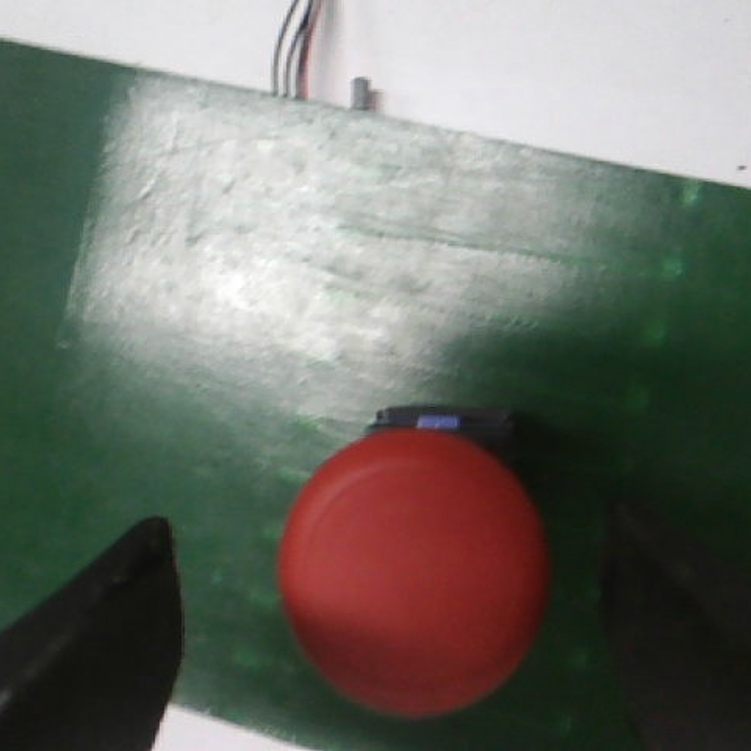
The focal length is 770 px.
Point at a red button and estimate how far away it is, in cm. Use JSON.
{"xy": [413, 554], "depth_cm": 10.3}
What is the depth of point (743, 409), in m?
0.170
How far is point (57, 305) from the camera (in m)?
0.194
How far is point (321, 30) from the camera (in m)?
0.256
